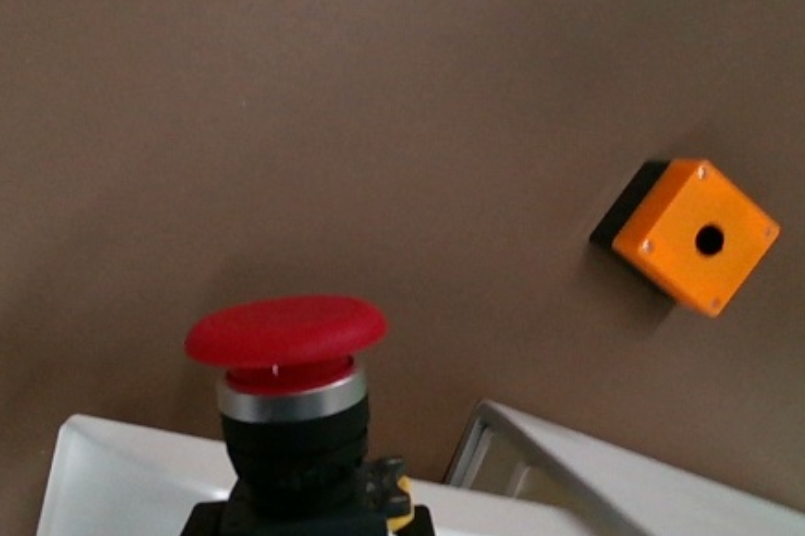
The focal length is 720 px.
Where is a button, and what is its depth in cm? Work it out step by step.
Position in the image: (290, 339)
Edges: (189, 354), (380, 338)
Apparent size = √((380 - 189)² + (354 - 338)²) = 192 px
Real size ≈ 3.8 cm
Distance from the camera = focal length · real size / apparent size = 720 · 3.8 / 192 = 14.2 cm
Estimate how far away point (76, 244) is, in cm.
44.8
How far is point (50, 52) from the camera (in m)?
0.425
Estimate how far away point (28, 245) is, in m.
0.443
